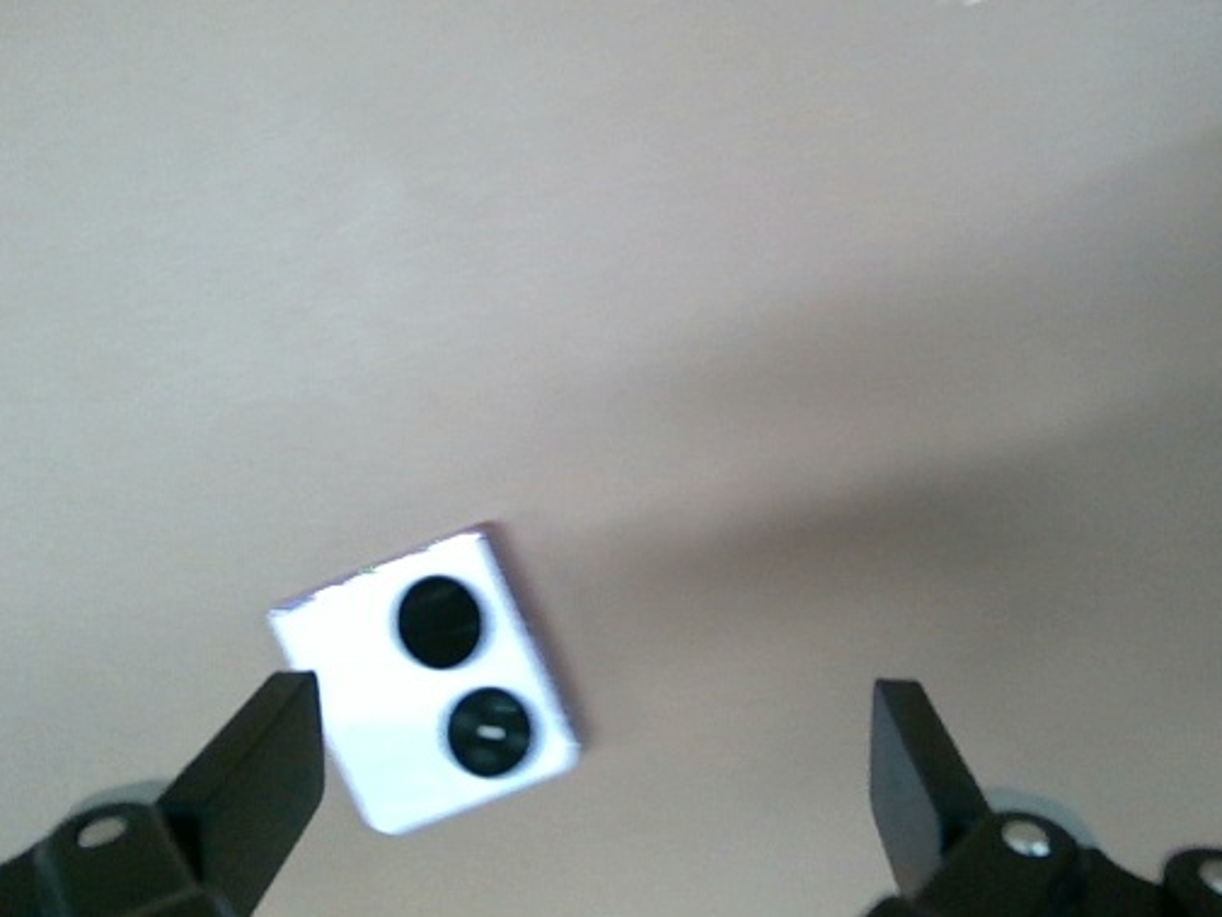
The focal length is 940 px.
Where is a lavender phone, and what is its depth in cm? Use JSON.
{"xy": [434, 710], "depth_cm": 30.6}
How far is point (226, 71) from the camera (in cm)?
29.7
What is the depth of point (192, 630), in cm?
31.6
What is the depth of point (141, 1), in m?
0.295
